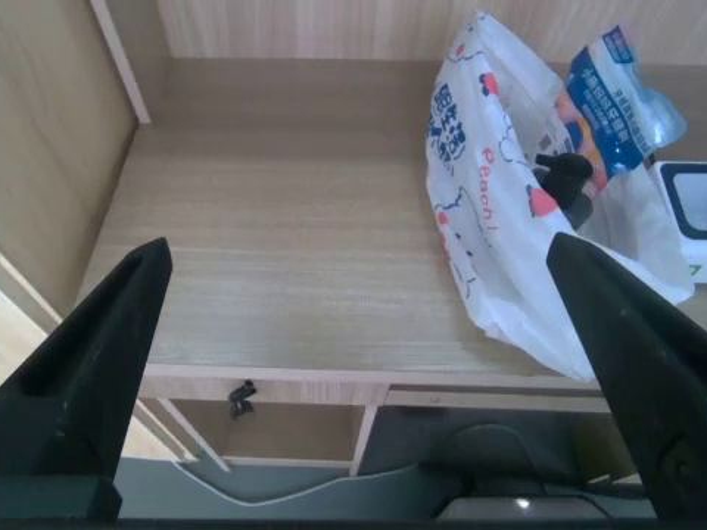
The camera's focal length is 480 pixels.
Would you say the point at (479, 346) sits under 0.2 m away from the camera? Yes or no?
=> No
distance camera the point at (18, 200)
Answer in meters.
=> The camera is 0.395 m from the point at (18, 200).
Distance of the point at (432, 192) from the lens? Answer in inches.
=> Somewhere near 20.2 in.
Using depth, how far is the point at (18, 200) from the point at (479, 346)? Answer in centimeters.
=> ~42.0 cm
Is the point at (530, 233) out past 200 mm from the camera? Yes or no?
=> Yes
